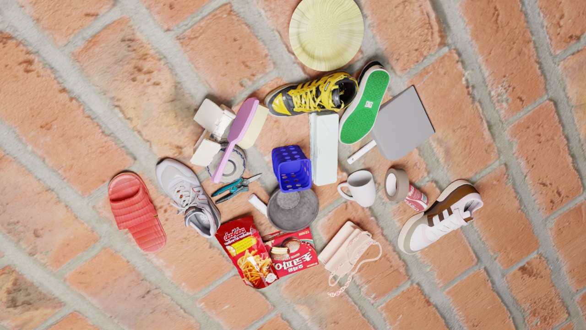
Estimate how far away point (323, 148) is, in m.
1.092
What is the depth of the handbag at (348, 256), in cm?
120.9
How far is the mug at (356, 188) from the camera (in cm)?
119.8
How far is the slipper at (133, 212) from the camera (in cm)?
108.7
